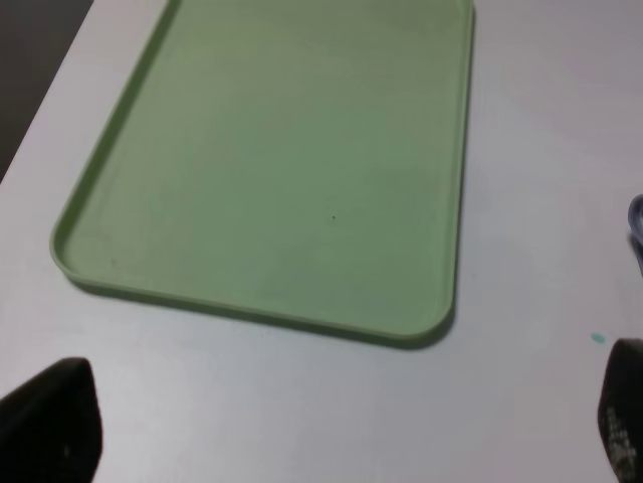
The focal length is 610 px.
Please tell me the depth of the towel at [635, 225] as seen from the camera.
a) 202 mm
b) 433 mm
b
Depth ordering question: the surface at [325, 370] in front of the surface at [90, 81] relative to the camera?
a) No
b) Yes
b
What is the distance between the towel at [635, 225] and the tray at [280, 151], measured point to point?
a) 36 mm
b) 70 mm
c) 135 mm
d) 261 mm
d
